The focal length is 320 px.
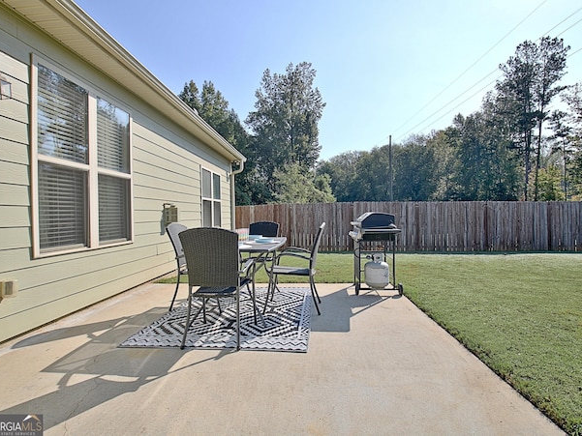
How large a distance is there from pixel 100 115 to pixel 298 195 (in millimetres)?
13513

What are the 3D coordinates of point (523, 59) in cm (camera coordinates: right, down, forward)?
(1204, -824, 1696)

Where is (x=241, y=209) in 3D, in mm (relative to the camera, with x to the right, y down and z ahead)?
(-1629, -288, 10639)

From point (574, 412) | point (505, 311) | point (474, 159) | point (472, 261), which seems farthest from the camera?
point (474, 159)

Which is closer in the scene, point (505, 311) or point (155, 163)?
point (505, 311)

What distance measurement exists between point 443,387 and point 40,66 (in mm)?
4022

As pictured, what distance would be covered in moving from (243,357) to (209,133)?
515 centimetres

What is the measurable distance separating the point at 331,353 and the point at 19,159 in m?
2.93

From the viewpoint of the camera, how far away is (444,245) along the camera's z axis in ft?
31.5

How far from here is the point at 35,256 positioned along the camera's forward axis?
275 cm

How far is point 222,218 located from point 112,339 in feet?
19.0

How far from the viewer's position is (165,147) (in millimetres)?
5336

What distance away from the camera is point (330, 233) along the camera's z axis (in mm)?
9834

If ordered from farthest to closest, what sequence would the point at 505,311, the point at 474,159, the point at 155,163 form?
the point at 474,159, the point at 155,163, the point at 505,311

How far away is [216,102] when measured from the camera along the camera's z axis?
21.3 metres

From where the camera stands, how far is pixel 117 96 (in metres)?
4.06

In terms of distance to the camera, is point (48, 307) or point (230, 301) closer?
point (48, 307)

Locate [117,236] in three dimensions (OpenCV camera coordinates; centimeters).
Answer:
(-217, 23, 404)

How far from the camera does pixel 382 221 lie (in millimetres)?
4361

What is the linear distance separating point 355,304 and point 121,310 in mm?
2610

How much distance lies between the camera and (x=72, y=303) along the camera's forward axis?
324cm

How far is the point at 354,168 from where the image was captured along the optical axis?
2867 centimetres

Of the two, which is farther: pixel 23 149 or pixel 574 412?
pixel 23 149
